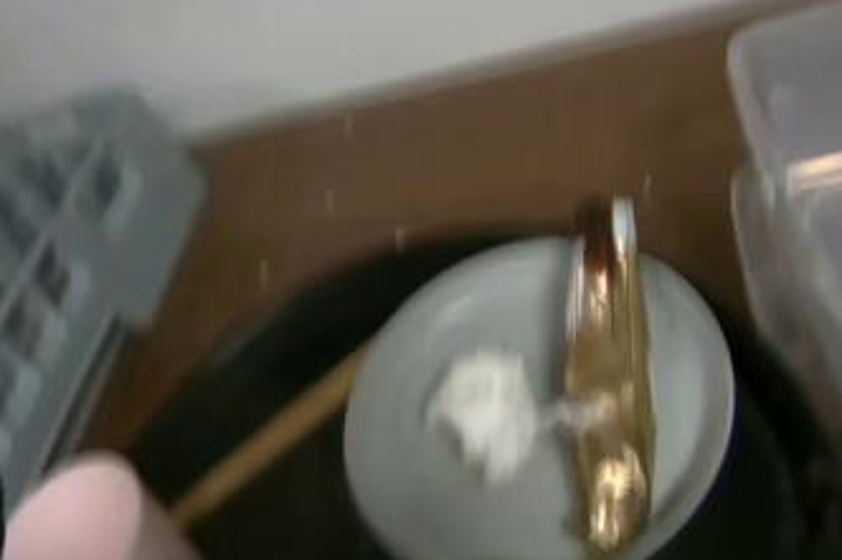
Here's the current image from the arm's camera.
[INFO] jaw tip to the pink cup distance: 31.7 centimetres
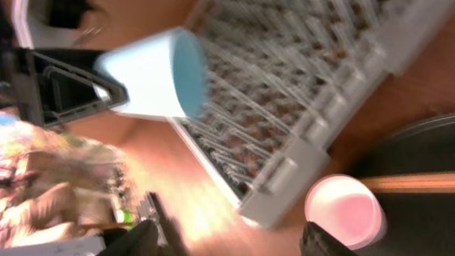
[INFO] jaw tip to the pink cup distance: 25.0 centimetres
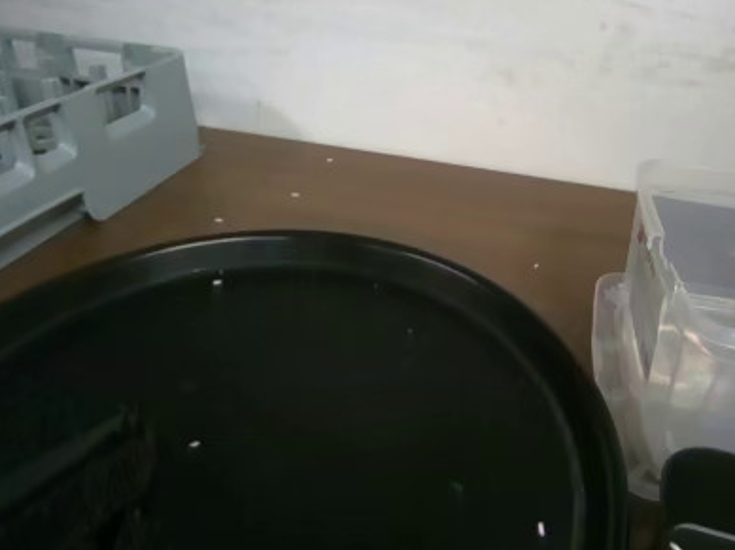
[INFO] jaw tip to the black tray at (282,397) distance: 26.3 centimetres
